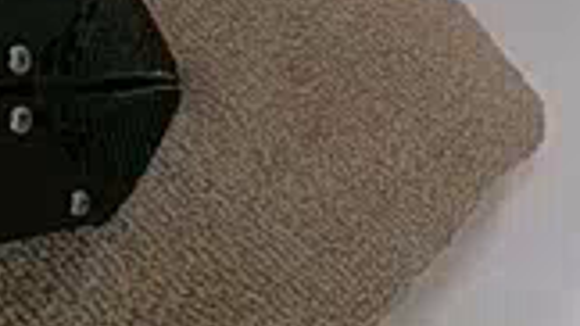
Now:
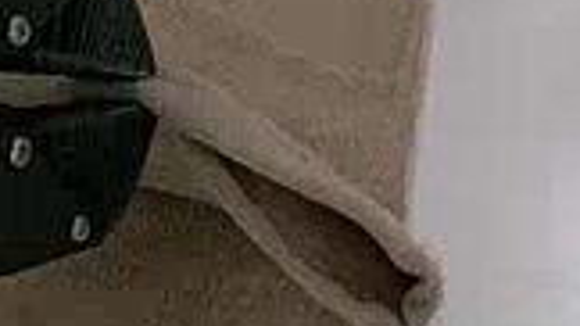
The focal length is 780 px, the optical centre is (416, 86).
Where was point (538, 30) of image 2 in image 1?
out of view
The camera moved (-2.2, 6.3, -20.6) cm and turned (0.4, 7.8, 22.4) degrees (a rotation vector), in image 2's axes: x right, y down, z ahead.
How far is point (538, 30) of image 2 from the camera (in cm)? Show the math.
Match in image 1: out of view, so can't triangulate
Depth by eye ≈ 50.3 cm
